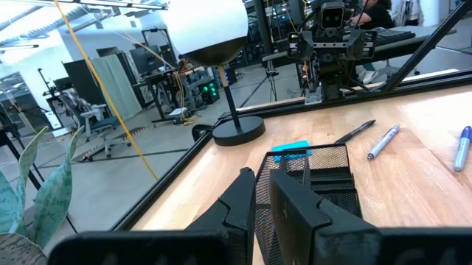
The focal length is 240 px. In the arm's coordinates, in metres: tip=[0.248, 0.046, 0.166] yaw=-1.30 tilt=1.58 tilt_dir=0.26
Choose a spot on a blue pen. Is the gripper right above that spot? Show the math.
Blue pen: pixel (458, 165)
Where the gripper would land: below the picture
Gap right in the picture: about 0.266 m
Gap up in the picture: about 0.202 m
Picture right, in the arm's axes = (cos(yaw), sin(yaw)) = (cos(-1.30), sin(-1.30)) = (0.267, -0.964)
Picture up, in the arm's axes = (-sin(yaw), cos(yaw)) = (0.964, 0.267)
Move = gap right * picture right + gap up * picture up = 0.266 * (0.267, -0.964) + 0.202 * (0.964, 0.267) = (0.266, -0.202) m
Target = tip + move = (0.248, 0.046) + (0.266, -0.202) = (0.514, -0.156) m
Length of the move = sqrt(0.266^2 + (-0.202)^2) = 0.334 m
Lined up (within 0.02 m)? 0.334 >= 0.02, so no
